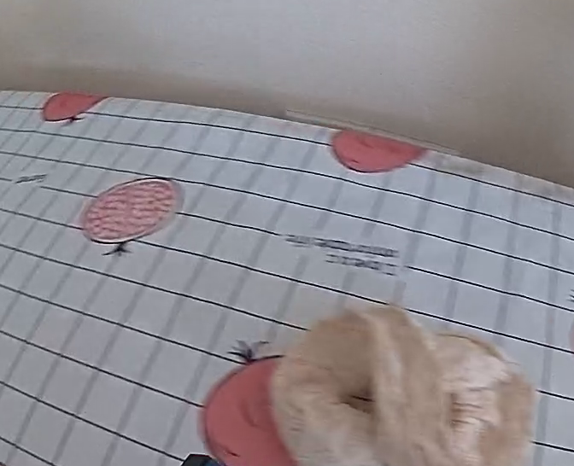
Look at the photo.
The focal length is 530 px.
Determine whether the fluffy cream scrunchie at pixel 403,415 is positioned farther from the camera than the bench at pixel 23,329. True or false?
False
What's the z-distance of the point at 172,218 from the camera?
~0.331 m
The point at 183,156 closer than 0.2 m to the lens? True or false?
False
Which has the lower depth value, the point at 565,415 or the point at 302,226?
The point at 565,415
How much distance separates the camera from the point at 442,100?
~0.400 m
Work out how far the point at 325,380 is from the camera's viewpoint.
~0.220 m
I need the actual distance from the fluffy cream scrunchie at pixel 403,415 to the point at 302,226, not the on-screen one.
~0.142 m
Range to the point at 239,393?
~0.246 m
